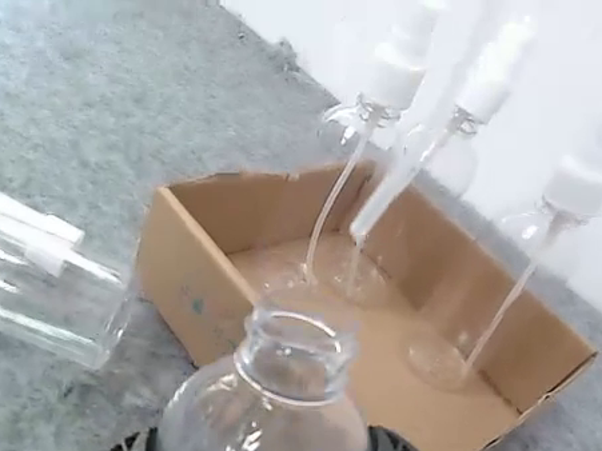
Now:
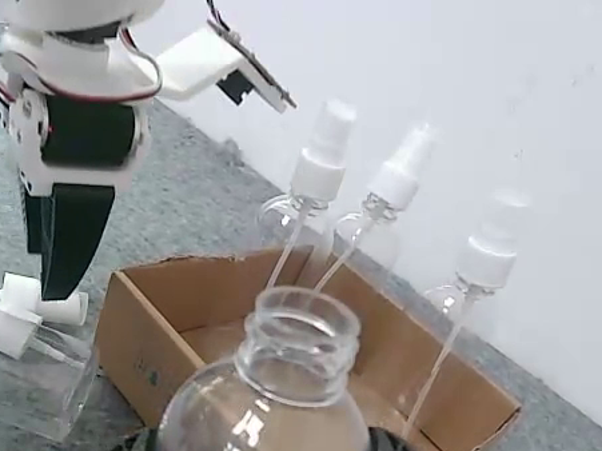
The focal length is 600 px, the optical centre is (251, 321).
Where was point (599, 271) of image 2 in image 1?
out of view
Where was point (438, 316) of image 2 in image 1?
[515, 248]
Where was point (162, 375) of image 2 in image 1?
[207, 303]
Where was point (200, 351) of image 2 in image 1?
[249, 276]
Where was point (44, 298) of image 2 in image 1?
moved
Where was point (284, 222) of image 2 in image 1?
[348, 134]
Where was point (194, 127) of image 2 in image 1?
[245, 25]
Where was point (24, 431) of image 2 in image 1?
[61, 358]
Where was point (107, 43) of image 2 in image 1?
out of view
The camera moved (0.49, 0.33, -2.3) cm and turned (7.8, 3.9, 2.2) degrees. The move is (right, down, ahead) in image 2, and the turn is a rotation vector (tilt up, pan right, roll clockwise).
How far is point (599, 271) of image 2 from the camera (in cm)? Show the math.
Match in image 1: out of view, so can't triangulate
Estimated depth ≈ 42.0 cm
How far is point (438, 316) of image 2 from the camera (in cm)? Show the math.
Match in image 1: (515, 248)
Lens distortion: small
With the camera's turn undone = (515, 248) rotated by (-7.8, -3.9, -2.2) degrees = (464, 322)
Disparity in x = 464 − 438 = 26 px
Pixels from centre = 464 − 251 = 213 px
Depth = (focal length × move right − pixels from centre × move ahead) ÷ disparity = (600 × 0.49 − 213 × (-2.3)) ÷ 26 = (294 − (-489.9)) ÷ 26 = 783.9 ÷ 26 = 30.1 cm
